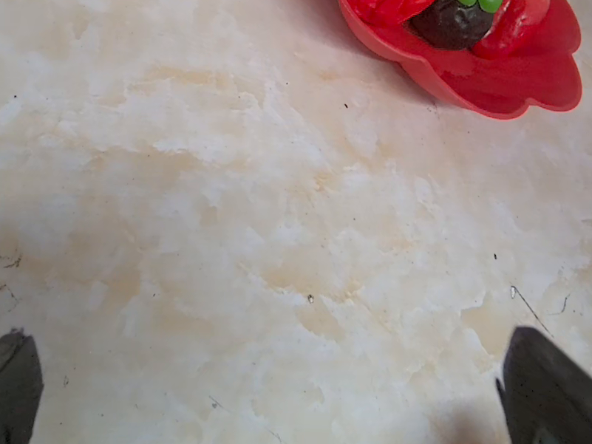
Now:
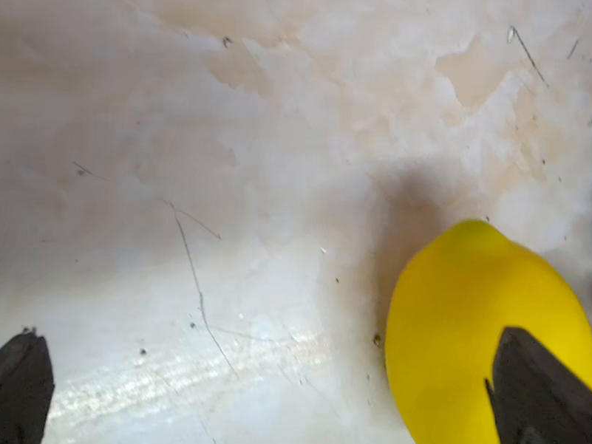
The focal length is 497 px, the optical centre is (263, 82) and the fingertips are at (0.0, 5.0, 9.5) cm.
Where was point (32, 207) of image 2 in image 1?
[180, 435]
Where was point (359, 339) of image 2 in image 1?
out of view
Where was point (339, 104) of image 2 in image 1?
[394, 350]
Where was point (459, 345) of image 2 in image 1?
out of view
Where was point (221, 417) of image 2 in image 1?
out of view
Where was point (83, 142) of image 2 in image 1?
[216, 379]
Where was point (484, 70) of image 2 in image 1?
[498, 322]
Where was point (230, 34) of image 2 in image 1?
[311, 292]
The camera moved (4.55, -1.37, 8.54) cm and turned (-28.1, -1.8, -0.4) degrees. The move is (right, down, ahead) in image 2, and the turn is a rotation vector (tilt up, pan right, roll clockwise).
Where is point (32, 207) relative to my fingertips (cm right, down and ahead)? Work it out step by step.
Match in image 1: (180, 435)
Lens distortion: small
Without the rotation = (180, 435) rotated by (28.1, 1.8, 0.4) degrees = (208, 144)
Shift in x = 208 - 32 = 176 px
Pixels from centre = 208 - 263 = -55 px
Depth = (focal length * move right - pixels from centre * move ahead) / shift = (497 * 4.55 - (-55) * 8.54) / 176 = (2261.35 - (-469.7)) / 176 = 2731.05 / 176 = 15.5 cm
Right of the camera ≈ -7.2 cm
Down from the camera ≈ 3.7 cm
Offset = (right, down, depth) - fingertips = (-7.2, 3.7, 15.5) - (0.0, 5.0, 9.5) = (-7.2, -1.3, 6.0) cm
Would the fingertips close on that exact spot? no
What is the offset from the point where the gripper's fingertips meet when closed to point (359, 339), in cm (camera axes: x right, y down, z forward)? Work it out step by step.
Match in image 1: out of view, so can't triangulate
Depth by eye ≈ 19.4 cm
Right of the camera ≈ 3.7 cm
Down from the camera ≈ 9.4 cm
Offset = (right, down, depth) - fingertips = (3.7, 9.4, 19.4) - (0.0, 5.0, 9.5) = (3.7, 4.4, 9.9) cm
Would the fingertips close on that exact spot? no
